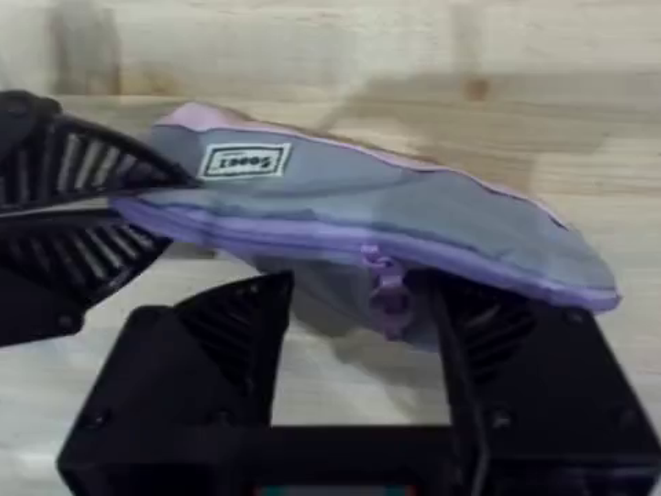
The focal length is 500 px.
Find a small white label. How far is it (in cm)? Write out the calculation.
Pixel: (237, 160)
Endpoints: (203, 161), (287, 161)
Span in pixels = 287 − 203 = 84 px
Real span ≈ 3.7 cm
Depth = focal length × real span / span in pixels = 500 × 3.7 / 84 = 22.0 cm
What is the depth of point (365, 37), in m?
0.260
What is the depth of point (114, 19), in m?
0.275
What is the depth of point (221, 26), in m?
0.268
